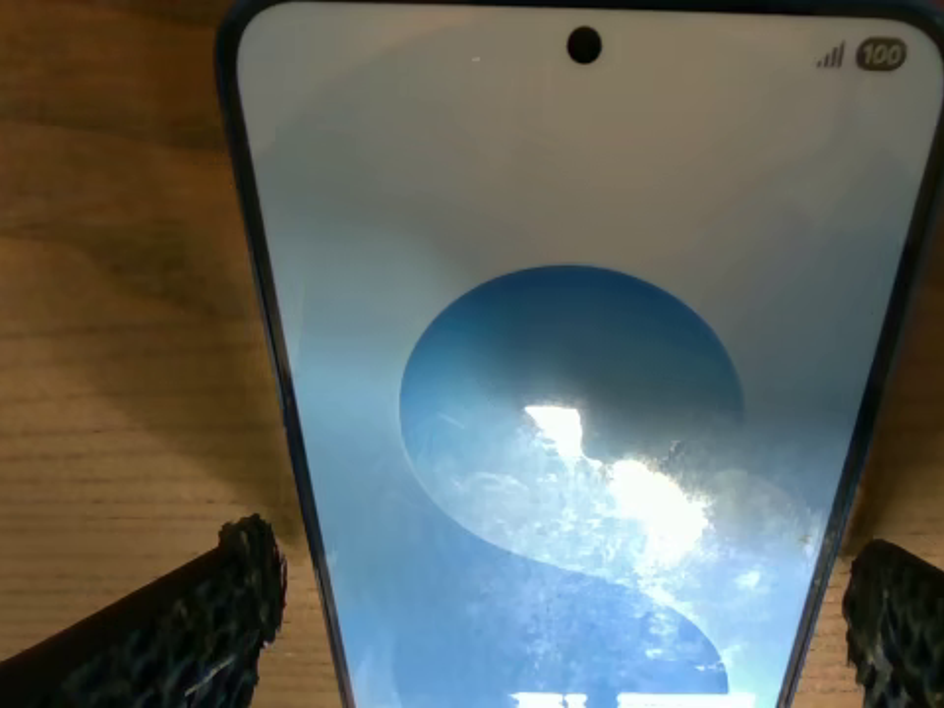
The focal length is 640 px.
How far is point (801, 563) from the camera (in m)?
0.090
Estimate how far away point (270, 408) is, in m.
0.092
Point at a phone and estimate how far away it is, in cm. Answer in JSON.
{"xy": [590, 199], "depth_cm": 6.9}
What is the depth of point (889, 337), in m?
0.076
